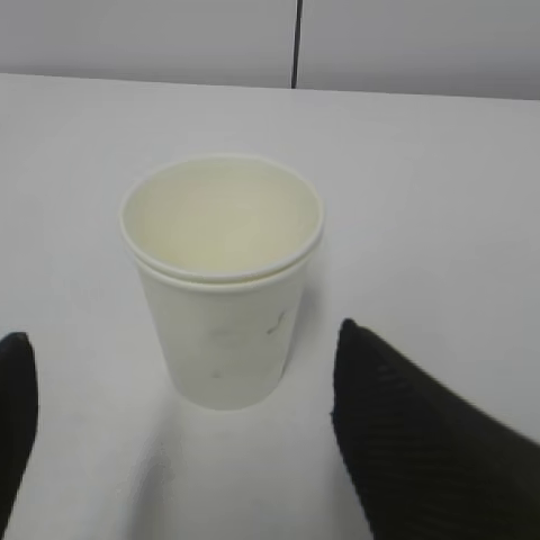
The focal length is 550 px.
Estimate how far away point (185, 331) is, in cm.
20.1
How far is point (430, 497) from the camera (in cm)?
7.9
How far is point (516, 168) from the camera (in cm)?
35.9
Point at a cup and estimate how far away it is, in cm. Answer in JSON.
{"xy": [222, 230], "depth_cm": 23.4}
